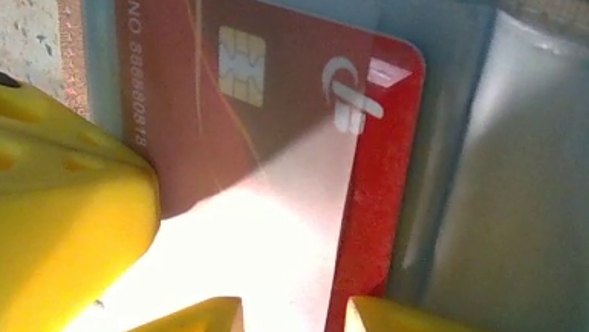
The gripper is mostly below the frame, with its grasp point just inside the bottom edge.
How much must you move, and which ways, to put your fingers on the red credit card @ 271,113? left: 0.2 inches / up: 1.2 inches / forward: 0.5 inches
